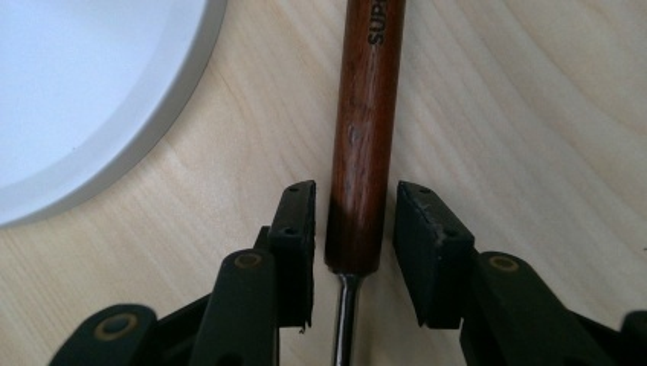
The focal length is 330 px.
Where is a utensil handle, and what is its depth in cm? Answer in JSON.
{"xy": [365, 138], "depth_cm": 8.5}
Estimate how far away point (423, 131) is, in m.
0.12
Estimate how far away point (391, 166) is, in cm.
11.6
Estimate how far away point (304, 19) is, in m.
0.12
